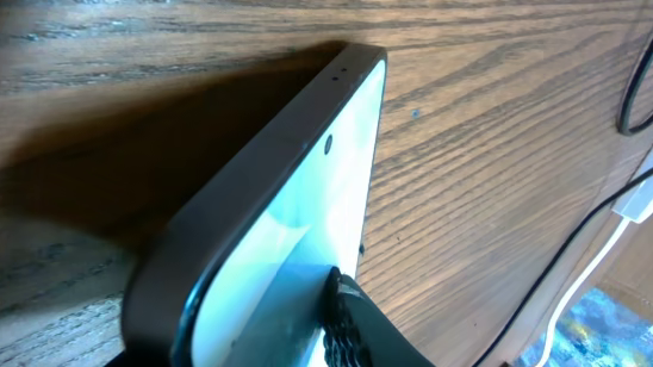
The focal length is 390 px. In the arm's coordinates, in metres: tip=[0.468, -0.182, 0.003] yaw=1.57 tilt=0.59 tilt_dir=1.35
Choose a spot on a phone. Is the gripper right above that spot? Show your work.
Phone: pixel (222, 308)
Going straight down, the gripper lands at: (273, 290)
Error right in the image ≈ -0.021 m
Error up in the image ≈ 0.032 m, ignoring height (the point only appears below the landing spot because of the viewpoint)
Image right, in the arm's axes = (cos(yaw), sin(yaw)) = (cos(1.57), sin(1.57)) = (0.001, 1.000)
Image up, in the arm's axes = (-sin(yaw), cos(yaw)) = (-1.000, 0.001)
Move = error right × image right + error up × image up = -0.021 × (0.001, 1.000) + 0.032 × (-1.000, 0.001) = (-0.032, -0.021) m
Target = tip + move = (0.468, -0.182) + (-0.032, -0.021) = (0.436, -0.203) m
Distance to move = √((-0.032)² + (-0.021)²) = 0.038 m
Lined up (within 0.02 m)? 0.038 ≥ 0.02, so no
